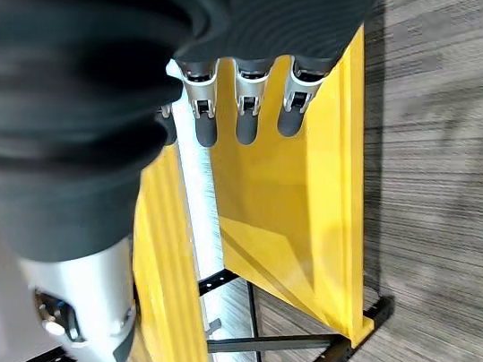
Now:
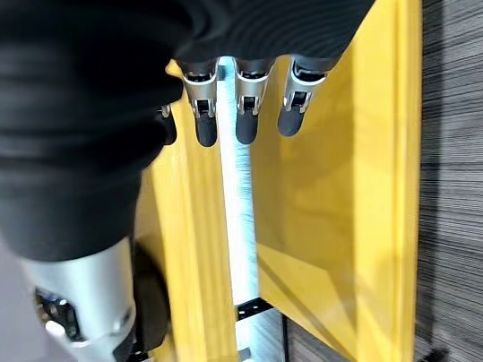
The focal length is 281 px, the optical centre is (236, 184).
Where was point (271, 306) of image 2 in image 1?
[236, 276]
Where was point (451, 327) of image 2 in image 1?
[394, 275]
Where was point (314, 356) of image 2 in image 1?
[279, 317]
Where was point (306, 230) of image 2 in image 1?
[265, 200]
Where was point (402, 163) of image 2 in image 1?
[348, 127]
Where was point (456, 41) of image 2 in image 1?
[395, 7]
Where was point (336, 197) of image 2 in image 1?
[290, 165]
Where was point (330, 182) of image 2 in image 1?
[284, 151]
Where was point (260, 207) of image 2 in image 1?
[219, 181]
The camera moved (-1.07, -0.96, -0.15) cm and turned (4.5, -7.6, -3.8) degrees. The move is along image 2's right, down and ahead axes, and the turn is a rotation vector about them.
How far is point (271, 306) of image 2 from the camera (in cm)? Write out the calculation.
Same point in image 1: (236, 276)
Lens distortion: small
With the camera's turn undone = (236, 276) rotated by (-4.5, 7.6, 3.8) degrees = (267, 303)
Disparity in x = 267 − 271 = -4 px, too small to triangulate
Estimated depth ≈ 83.4 cm
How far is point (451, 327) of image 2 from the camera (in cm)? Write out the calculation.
Same point in image 1: (394, 275)
Lens distortion: small
With the camera's turn undone = (394, 275) rotated by (-4.5, 7.6, 3.8) degrees = (446, 323)
Disparity in x = 446 − 451 = -5 px, too small to triangulate
Estimated depth ≈ 54.6 cm
